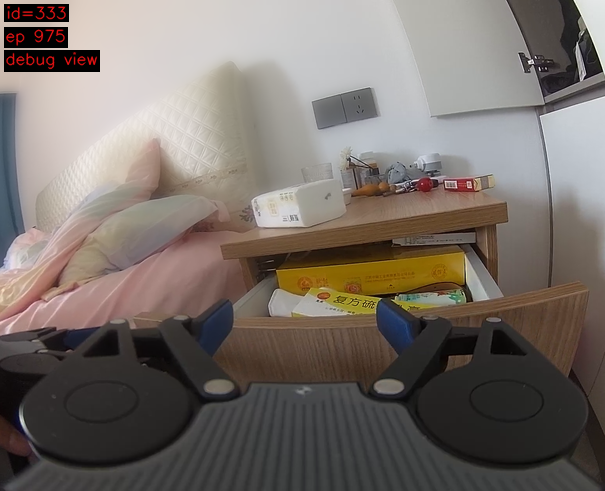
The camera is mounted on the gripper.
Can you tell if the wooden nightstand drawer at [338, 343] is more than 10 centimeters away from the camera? yes
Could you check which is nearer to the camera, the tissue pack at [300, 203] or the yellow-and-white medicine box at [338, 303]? the yellow-and-white medicine box
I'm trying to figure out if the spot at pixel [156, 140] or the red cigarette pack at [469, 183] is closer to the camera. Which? the red cigarette pack at [469, 183]
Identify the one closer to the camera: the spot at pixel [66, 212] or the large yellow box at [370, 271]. the large yellow box at [370, 271]
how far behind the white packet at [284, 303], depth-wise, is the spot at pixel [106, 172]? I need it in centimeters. approx. 56.9 centimeters
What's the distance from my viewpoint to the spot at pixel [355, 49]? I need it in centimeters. approx. 66.4 centimeters
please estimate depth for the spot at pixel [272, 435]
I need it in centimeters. approx. 4.4 centimeters
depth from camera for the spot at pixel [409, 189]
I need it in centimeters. approx. 57.5 centimeters
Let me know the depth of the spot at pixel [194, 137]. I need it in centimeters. approx. 75.5 centimeters
